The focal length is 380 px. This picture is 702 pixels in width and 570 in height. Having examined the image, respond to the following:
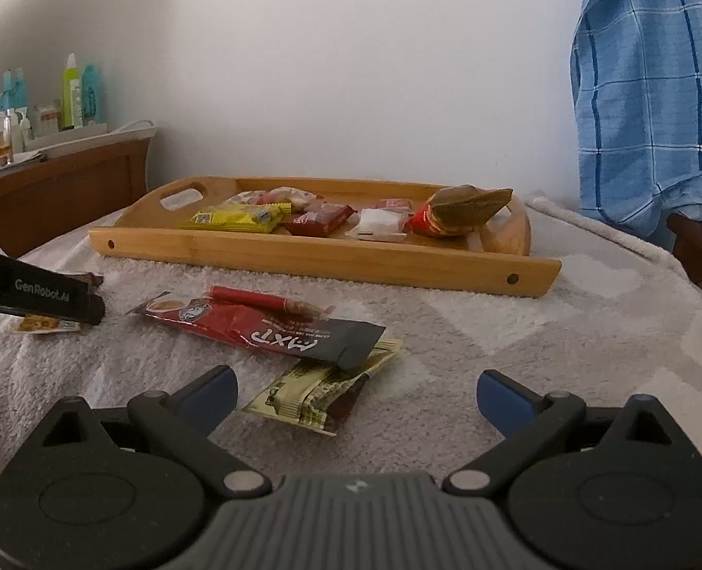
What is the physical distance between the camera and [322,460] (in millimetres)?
135

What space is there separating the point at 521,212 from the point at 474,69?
1.347ft

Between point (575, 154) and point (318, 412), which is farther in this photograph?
point (575, 154)

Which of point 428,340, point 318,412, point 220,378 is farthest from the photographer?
point 428,340

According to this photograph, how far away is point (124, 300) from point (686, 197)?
67.0cm

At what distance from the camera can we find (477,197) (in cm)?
27.0

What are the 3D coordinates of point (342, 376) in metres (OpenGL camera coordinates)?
(-0.004, -0.038, -0.158)

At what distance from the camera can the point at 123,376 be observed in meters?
0.17

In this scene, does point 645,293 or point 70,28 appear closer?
point 645,293

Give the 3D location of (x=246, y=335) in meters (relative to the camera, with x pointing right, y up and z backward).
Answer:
(-0.050, -0.025, -0.181)

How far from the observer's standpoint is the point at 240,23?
597 millimetres

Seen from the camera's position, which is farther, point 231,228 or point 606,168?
point 606,168

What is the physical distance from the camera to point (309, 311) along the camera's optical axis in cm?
19.7

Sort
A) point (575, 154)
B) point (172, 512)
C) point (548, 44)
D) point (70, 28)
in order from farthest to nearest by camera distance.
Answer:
point (70, 28) > point (575, 154) > point (548, 44) > point (172, 512)

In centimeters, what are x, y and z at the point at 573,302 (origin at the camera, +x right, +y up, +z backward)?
(15.1, -1.2, -23.3)

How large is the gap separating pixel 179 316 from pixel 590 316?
246 millimetres

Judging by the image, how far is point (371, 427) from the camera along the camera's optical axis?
15.0cm

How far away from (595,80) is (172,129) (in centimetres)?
80.3

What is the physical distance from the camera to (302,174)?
0.70 meters

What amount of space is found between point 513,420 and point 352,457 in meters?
0.06

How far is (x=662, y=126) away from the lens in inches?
16.12

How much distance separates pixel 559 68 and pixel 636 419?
2.165ft

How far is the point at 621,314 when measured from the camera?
0.709 feet
